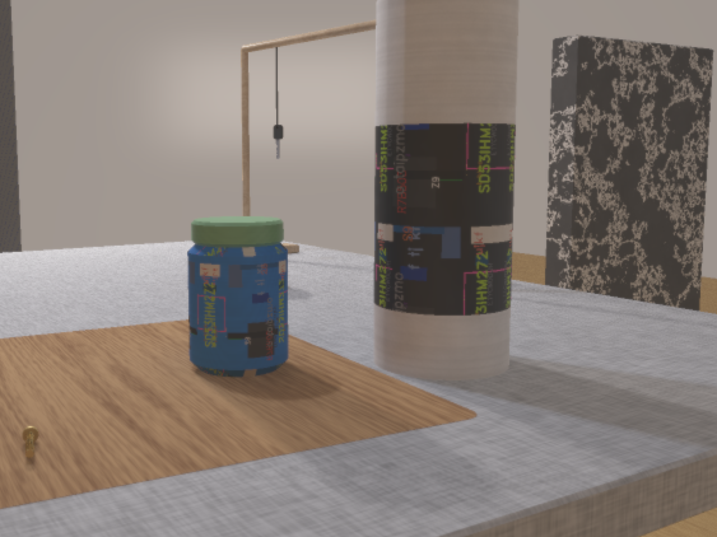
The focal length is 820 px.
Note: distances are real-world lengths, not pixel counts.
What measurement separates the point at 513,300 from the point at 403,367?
11.64 inches

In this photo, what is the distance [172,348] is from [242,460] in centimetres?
22.6

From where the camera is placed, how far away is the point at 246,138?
1.081 m

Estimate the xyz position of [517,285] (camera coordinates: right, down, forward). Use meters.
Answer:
(0.166, 0.018, 0.874)

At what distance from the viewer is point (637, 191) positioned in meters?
2.285

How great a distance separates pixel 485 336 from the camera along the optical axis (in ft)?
1.669

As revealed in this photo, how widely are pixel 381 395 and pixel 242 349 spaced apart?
90 millimetres

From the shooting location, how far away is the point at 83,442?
0.383 metres

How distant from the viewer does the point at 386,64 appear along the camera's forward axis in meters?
0.501

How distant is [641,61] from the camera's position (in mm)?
2233

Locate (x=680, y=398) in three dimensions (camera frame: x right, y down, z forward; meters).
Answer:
(0.180, 0.073, 0.477)

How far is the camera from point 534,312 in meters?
0.727

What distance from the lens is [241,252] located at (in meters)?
0.489

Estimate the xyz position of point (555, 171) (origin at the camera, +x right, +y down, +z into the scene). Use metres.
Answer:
(0.511, -0.254, 2.171)

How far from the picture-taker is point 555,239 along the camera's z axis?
7.184ft

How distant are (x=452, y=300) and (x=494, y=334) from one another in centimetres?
3.7

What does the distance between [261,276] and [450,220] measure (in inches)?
4.65

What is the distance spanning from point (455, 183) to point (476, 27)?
0.091 metres
